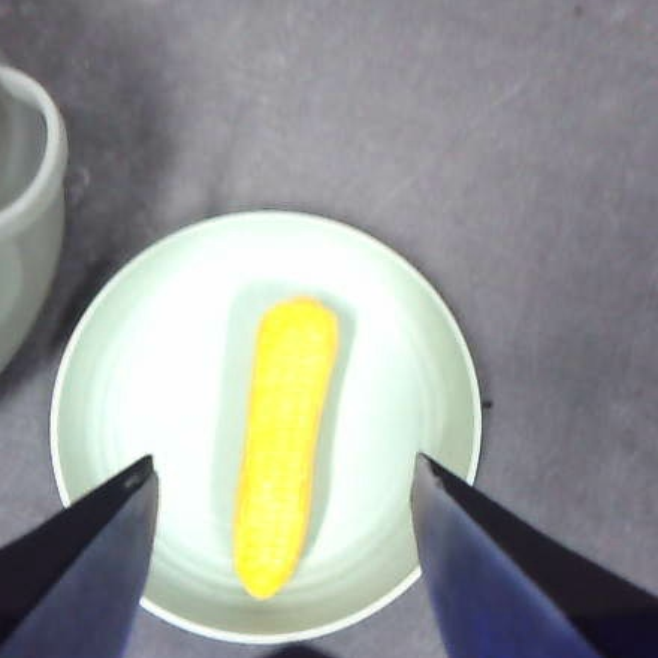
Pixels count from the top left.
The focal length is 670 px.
* **farthest of the plate and the steamer side handle:** the plate
* **straight-line distance the plate at (126, 389) to the corn at (283, 434):** 9cm
* **the corn aperture needed:** 3cm
* **the corn camera range:** 30cm
* **real length of the corn:** 14cm
